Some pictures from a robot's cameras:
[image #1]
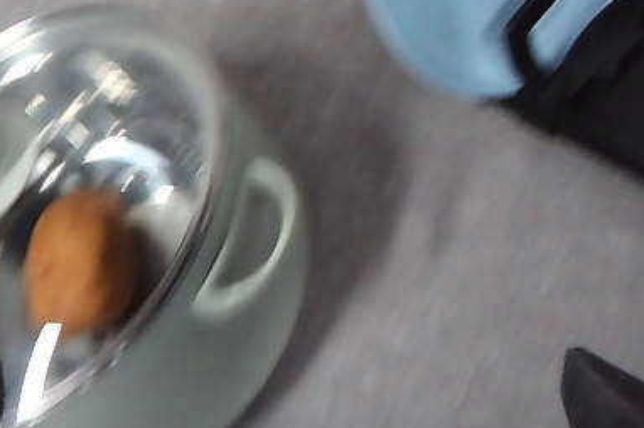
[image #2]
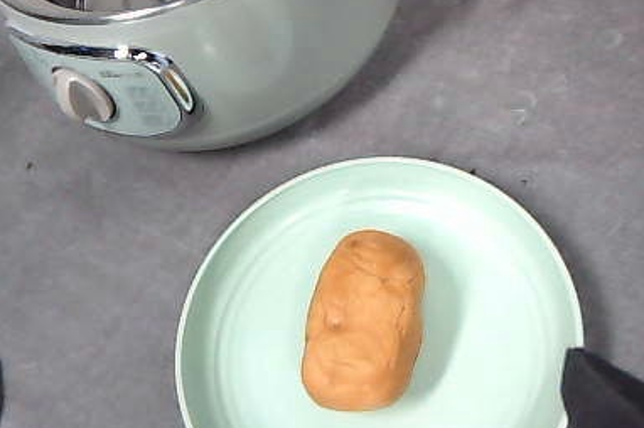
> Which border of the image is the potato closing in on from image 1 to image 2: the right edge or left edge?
right edge
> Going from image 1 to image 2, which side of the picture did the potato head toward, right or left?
right
